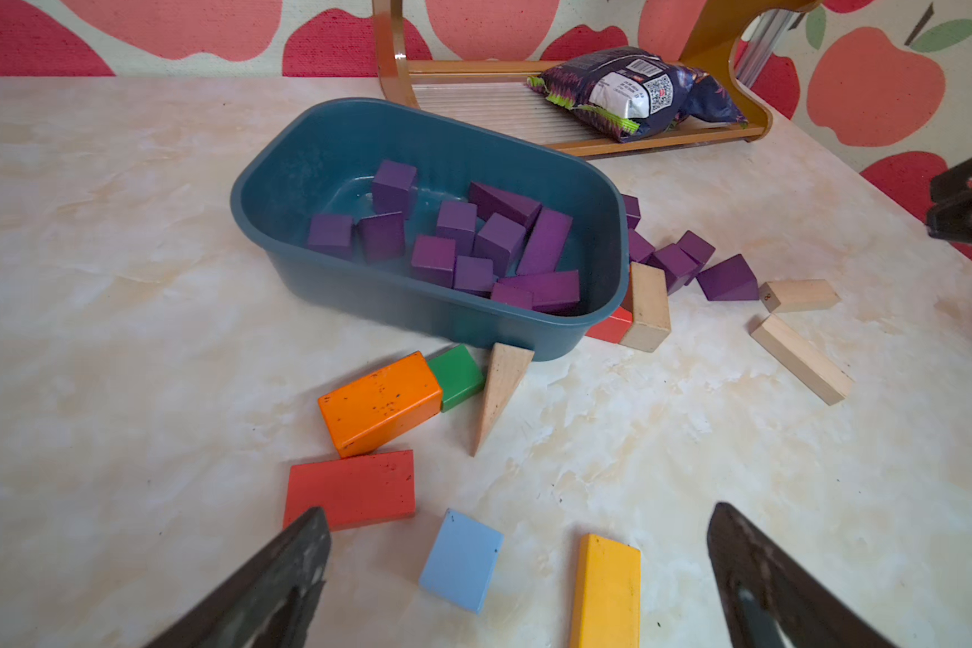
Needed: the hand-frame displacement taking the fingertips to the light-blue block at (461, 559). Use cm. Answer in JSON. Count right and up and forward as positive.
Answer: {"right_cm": -2.3, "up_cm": -8.1, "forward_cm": 4.0}
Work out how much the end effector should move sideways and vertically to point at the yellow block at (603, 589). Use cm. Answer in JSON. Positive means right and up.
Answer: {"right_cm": 4.4, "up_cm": -11.1}
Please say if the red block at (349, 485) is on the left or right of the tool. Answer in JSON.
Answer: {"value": "left"}
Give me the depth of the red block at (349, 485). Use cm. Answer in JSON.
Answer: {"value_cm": 18.8}
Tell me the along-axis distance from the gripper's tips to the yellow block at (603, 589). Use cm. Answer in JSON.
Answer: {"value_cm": 4.4}
